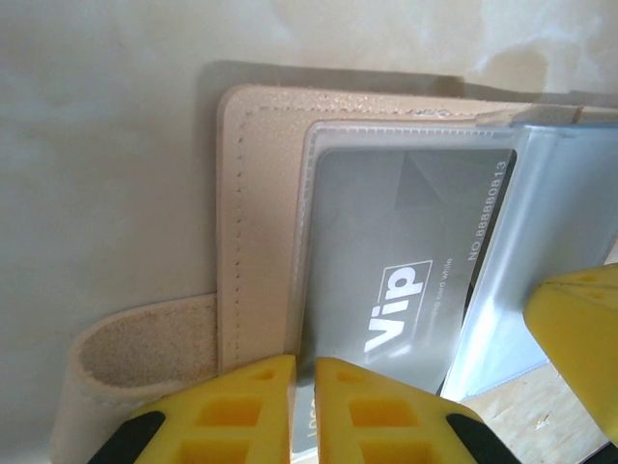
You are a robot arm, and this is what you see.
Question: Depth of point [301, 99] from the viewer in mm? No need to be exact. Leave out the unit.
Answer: 67

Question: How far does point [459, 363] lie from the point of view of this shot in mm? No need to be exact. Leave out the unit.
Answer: 122

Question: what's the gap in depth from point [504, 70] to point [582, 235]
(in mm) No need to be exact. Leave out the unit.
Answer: 34

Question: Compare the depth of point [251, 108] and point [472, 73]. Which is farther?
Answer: point [472, 73]

